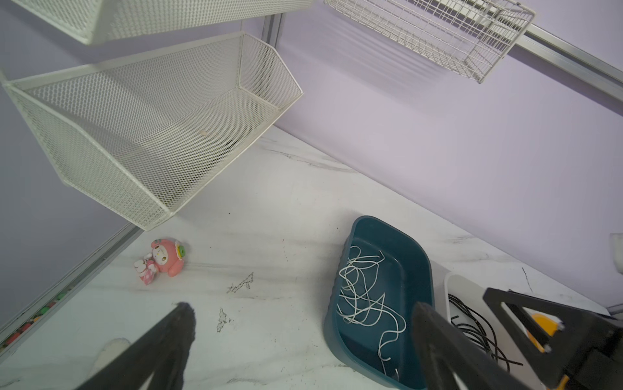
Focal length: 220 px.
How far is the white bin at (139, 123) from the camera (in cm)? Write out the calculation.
Actual span ≈ 33.1 cm
Edges: (56, 170), (262, 42)
Span in pixels = √((262 − 56)² + (170 − 42)²) = 243 px
Distance from the camera = focal length × actual span ÷ span in pixels = 220 × 33.1 ÷ 243 = 30.0 cm
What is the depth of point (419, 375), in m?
0.31
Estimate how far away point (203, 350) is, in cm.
28.3
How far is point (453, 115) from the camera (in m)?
0.51
